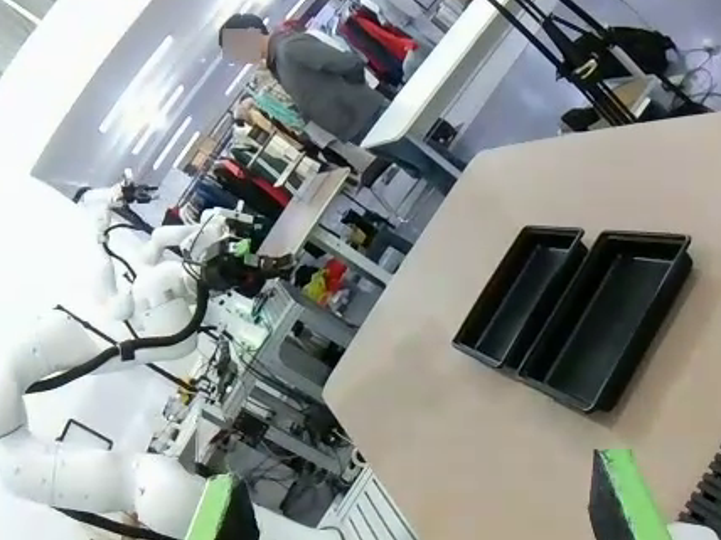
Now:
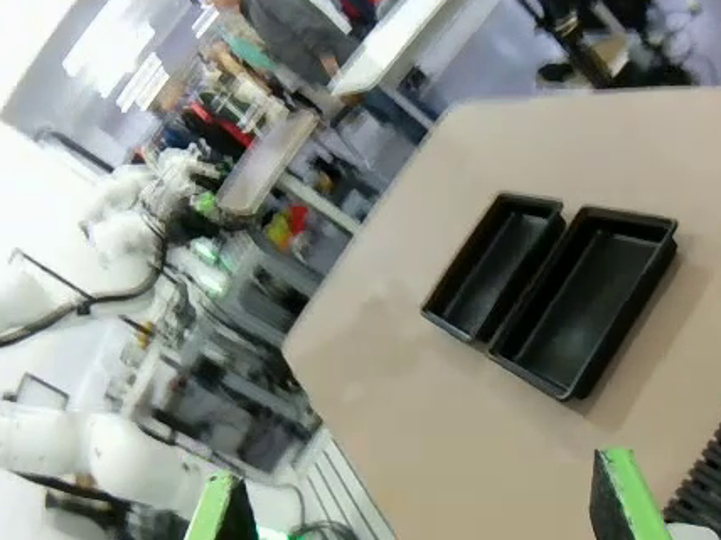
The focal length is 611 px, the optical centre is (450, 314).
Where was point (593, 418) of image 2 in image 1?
[619, 430]
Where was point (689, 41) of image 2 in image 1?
[709, 80]
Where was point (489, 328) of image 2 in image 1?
[518, 354]
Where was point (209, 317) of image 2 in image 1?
[251, 372]
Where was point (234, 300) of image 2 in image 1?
[275, 355]
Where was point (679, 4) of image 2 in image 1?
[697, 43]
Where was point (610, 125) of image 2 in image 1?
[626, 155]
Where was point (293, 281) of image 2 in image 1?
[331, 335]
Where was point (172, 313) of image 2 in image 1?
[214, 370]
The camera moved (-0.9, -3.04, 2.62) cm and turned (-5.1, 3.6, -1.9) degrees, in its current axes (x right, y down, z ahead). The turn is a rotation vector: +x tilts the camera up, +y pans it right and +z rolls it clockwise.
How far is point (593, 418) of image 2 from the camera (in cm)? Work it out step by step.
Match in image 1: (619, 430)
Lens distortion: small
With the camera's turn undone = (619, 430) rotated by (5.1, -3.6, 1.9) degrees = (573, 378)
Shift in y = 378 − 418 = -40 px
Pixels from centre = 378 − 314 = 64 px
Depth = (focal length × move down − pixels from centre × move ahead) ÷ shift = (611 × (-3.04) − 64 × 2.62) ÷ (-40) = (-1857.44 − 167.68) ÷ (-40) = -2025.12 ÷ (-40) = 50.6 cm
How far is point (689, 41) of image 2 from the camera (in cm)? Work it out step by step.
Match in image 1: (709, 80)
Lens distortion: too large to triangulate
Depth by eye ≈ 224.0 cm
